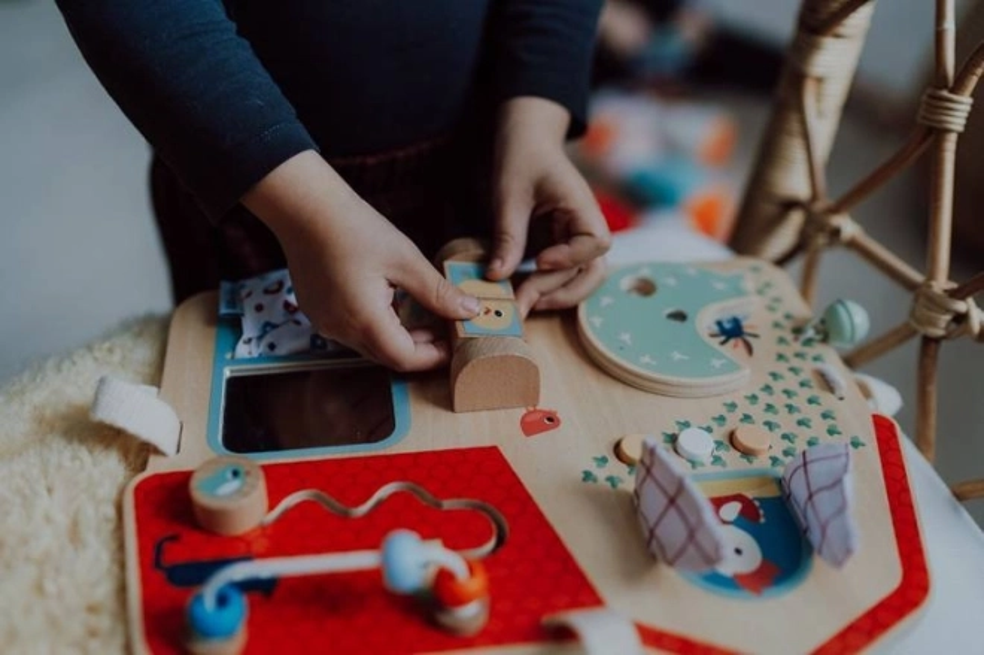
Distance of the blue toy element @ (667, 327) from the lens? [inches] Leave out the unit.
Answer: 31.5
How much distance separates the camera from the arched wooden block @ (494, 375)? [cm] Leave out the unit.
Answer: 73.2
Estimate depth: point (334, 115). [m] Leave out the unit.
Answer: 0.844
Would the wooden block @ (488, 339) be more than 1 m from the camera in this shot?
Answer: no
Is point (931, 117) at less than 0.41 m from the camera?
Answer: no
